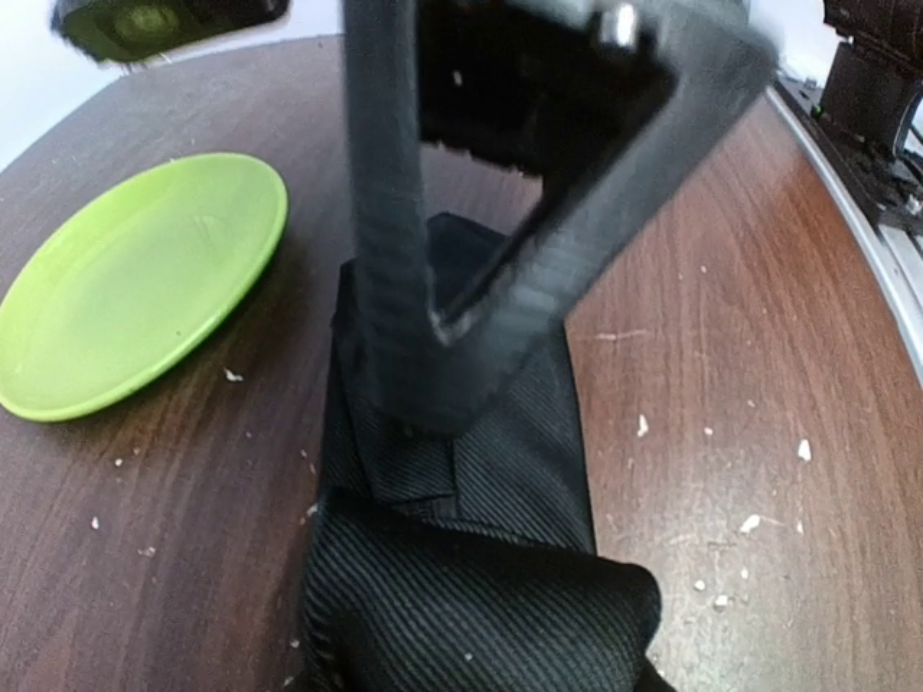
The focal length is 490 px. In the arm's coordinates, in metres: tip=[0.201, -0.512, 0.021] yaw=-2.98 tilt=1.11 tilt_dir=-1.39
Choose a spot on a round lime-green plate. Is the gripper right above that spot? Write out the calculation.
Round lime-green plate: pixel (146, 270)
Where the gripper would land: (480, 619)
Offset right in the picture: about -0.144 m
Offset up in the picture: about 0.123 m
Picture right, in the arm's axes = (cos(yaw), sin(yaw)) = (cos(-2.98), sin(-2.98)) = (-0.987, -0.161)
Picture up, in the arm's axes = (-sin(yaw), cos(yaw)) = (0.161, -0.987)
Move = offset right * picture right + offset up * picture up = -0.144 * (-0.987, -0.161) + 0.123 * (0.161, -0.987) = (0.162, -0.098) m
New position = tip + move = (0.201, -0.512) + (0.162, -0.098) = (0.363, -0.610) m
Distance to move = sqrt(0.162^2 + (-0.098)^2) = 0.189 m
Lined up (within 0.02 m)? 0.189 >= 0.02, so no
